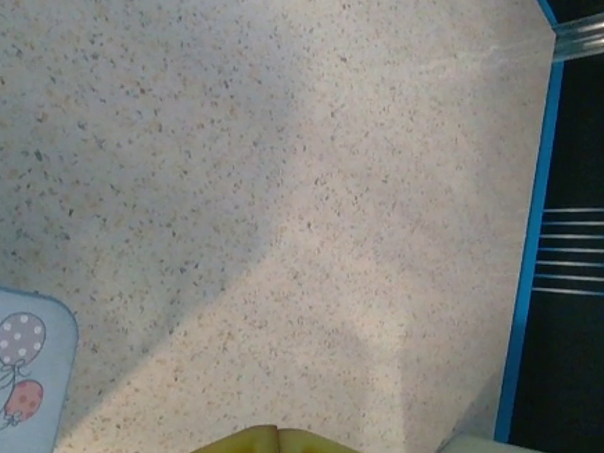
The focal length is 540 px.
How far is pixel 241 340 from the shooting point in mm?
331

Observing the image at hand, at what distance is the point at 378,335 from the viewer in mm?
443

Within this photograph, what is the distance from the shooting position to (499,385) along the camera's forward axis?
0.630 meters

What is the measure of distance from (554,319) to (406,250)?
1.092 feet

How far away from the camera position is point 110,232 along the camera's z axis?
0.872 feet

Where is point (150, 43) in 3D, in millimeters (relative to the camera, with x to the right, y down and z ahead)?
(-80, -96, 285)

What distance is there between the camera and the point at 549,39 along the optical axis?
740 millimetres

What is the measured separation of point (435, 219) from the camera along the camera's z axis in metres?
0.513

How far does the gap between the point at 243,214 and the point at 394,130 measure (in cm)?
18.4

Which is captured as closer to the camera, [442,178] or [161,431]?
[161,431]

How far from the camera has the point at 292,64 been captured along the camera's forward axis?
1.207 ft

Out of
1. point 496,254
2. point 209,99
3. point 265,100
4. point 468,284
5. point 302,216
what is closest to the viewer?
point 209,99

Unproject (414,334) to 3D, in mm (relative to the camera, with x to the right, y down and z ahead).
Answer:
(101, 98, 486)

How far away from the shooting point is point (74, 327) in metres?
0.176

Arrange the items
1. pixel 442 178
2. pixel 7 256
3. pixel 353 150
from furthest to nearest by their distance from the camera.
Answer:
pixel 442 178 → pixel 353 150 → pixel 7 256

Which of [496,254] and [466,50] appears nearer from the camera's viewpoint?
[466,50]

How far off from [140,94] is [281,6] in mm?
130

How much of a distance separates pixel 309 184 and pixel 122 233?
0.488 ft

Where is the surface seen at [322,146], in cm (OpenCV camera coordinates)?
(1.4, -5.7, 39.0)

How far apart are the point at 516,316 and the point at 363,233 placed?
1.174 ft

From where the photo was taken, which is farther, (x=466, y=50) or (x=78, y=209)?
(x=466, y=50)

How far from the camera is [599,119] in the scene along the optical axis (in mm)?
754

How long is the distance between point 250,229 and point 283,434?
0.256 m
